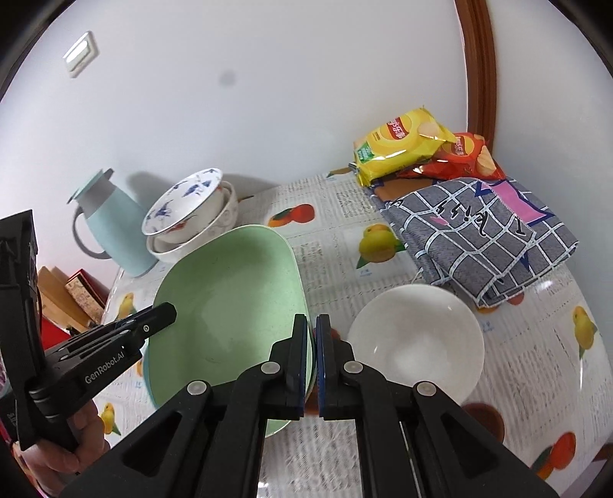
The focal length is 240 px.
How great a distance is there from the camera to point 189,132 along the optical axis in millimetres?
376

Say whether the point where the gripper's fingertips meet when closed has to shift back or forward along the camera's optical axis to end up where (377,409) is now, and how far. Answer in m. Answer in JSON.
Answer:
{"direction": "back", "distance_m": 0.074}

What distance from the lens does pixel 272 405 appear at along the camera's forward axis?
6.3 cm

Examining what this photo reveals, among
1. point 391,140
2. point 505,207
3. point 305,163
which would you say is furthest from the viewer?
point 305,163

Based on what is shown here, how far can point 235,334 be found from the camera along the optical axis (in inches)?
5.97

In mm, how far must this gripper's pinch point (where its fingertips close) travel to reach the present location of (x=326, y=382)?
60

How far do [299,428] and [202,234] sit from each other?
0.291 meters

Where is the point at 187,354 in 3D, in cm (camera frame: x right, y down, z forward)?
(-9.8, 7.4, 15.8)

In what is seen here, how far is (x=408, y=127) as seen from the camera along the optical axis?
1.064ft

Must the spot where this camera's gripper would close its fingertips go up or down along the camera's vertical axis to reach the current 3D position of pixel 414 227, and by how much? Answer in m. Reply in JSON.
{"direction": "up", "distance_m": 0.077}

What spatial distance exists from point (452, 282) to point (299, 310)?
21.0cm

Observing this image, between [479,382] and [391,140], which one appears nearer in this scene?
[479,382]

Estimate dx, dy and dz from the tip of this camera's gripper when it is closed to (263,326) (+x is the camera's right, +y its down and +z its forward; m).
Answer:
(-0.032, 0.006, 0.019)

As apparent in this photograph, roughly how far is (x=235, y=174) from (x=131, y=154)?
0.844ft

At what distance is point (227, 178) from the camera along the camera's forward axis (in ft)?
1.538

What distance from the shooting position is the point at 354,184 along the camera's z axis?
0.427m

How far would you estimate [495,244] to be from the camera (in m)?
0.233

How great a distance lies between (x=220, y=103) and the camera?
351 millimetres

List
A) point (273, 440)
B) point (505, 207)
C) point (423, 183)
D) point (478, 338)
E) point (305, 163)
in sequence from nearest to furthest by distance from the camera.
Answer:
point (478, 338)
point (273, 440)
point (505, 207)
point (423, 183)
point (305, 163)

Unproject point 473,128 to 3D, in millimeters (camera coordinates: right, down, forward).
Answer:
(406, -333, 416)

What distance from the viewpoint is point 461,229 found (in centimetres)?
26.1

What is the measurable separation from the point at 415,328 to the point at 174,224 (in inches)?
13.78

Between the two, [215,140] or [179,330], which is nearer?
[179,330]

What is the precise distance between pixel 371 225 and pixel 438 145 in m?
0.174

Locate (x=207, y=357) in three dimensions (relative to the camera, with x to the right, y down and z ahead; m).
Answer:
(-0.077, 0.071, 0.153)

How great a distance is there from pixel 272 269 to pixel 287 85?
1.266ft

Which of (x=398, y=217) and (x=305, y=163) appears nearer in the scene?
(x=398, y=217)
